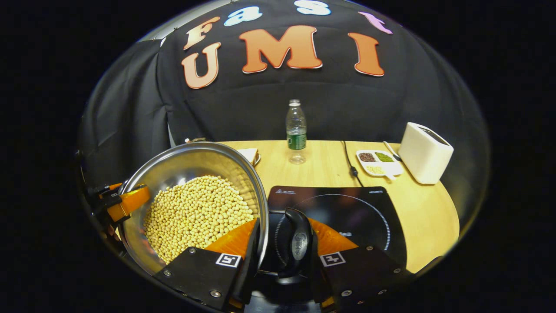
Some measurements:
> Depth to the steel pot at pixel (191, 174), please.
roughly 23 centimeters
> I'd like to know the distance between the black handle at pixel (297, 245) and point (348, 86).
roughly 66 centimeters
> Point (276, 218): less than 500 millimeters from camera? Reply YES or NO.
YES
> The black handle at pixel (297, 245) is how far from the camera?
roughly 9 centimeters
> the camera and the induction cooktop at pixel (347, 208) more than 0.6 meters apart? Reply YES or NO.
NO
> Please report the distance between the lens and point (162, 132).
roughly 60 centimeters
